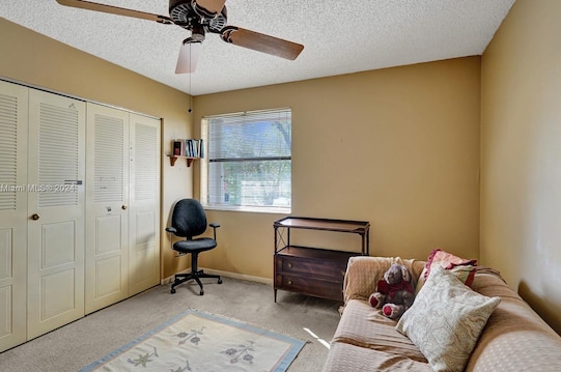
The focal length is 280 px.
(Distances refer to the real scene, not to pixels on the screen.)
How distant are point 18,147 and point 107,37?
1142mm

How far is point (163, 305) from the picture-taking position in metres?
2.93

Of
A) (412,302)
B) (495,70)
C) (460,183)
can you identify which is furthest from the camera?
(460,183)

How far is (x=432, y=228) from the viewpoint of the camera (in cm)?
287

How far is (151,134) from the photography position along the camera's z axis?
11.2 ft

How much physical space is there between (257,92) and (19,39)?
228cm

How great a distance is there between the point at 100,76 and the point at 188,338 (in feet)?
8.58

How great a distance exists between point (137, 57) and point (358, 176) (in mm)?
2566

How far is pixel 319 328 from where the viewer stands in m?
2.51

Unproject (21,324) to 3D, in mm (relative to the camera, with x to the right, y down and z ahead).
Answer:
(-2074, 1112, 2190)

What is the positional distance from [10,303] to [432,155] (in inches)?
153

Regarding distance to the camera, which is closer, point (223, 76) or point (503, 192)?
point (503, 192)

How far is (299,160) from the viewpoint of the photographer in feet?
11.2

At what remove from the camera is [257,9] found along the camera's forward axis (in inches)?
78.0

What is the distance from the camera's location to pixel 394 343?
1.56 m

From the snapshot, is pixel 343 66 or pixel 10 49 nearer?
pixel 10 49

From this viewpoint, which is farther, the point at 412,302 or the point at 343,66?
the point at 343,66

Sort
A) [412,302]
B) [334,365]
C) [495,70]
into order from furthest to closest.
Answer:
[495,70] → [412,302] → [334,365]

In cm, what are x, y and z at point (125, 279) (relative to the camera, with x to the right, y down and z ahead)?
(-172, 104, 308)

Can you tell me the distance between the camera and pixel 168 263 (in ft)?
12.0

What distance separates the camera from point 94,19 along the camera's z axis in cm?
208

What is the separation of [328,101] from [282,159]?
867mm

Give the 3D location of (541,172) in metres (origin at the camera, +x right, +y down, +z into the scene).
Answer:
(1.39, -0.07, 1.53)
